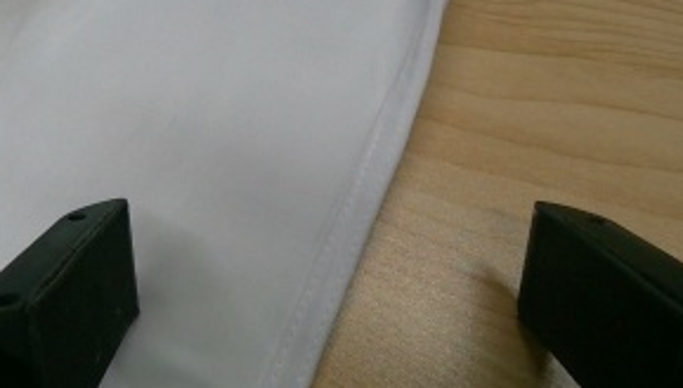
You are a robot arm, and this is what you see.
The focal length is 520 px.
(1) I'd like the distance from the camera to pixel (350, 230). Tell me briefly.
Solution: Roughly 4.4 in from the viewpoint.
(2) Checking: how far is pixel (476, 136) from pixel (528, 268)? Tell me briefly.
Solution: Roughly 1.8 in in a straight line.
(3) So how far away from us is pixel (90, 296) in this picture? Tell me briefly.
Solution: Approximately 2.8 in.
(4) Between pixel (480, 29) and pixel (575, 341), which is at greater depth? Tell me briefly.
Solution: Pixel (480, 29) is more distant.
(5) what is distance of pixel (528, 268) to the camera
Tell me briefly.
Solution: 3.6 in, roughly.
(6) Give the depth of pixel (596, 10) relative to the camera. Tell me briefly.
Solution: Somewhere near 6.1 in.
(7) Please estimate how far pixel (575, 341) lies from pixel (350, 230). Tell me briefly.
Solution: Around 1.9 in, point to point.
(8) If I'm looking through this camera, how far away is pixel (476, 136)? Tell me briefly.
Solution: About 5.1 in from the camera.
